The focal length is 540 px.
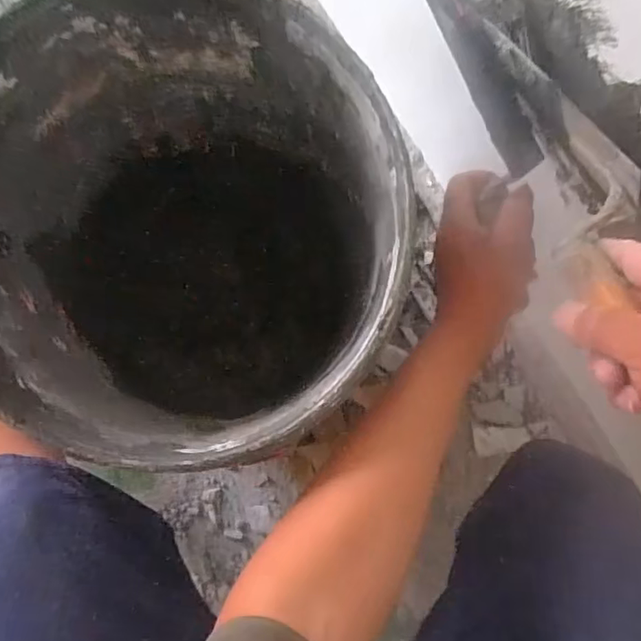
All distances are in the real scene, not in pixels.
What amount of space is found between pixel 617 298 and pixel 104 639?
400 millimetres

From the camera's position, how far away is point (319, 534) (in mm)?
303

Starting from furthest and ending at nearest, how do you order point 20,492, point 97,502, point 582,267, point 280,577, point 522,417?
point 522,417, point 97,502, point 20,492, point 582,267, point 280,577

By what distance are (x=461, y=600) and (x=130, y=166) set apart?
50.3 centimetres

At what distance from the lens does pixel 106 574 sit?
0.384 metres

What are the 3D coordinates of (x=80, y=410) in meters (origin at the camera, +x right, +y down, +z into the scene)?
(-0.179, 0.068, 0.394)

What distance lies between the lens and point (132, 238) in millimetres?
554

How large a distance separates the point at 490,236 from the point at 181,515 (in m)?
0.516

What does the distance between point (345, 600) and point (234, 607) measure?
0.205 feet

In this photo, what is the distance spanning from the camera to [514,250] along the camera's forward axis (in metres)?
0.421

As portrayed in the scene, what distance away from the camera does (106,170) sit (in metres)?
0.509

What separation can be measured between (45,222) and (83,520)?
25.1 cm

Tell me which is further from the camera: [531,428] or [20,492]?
[531,428]

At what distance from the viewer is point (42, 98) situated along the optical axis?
1.322 feet

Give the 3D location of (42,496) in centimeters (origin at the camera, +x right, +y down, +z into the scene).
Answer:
(-20.3, 12.9, 38.0)

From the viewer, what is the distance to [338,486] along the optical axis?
1.053 feet

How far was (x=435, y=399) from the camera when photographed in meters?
0.367

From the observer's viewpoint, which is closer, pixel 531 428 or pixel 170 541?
pixel 170 541

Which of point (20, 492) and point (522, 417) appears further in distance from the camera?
point (522, 417)

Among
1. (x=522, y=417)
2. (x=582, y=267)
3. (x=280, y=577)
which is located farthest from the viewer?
(x=522, y=417)

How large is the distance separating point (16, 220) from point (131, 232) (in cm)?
13.0

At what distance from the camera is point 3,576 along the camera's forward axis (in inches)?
13.43

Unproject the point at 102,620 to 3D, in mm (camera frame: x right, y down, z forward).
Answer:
(-156, 215, 367)
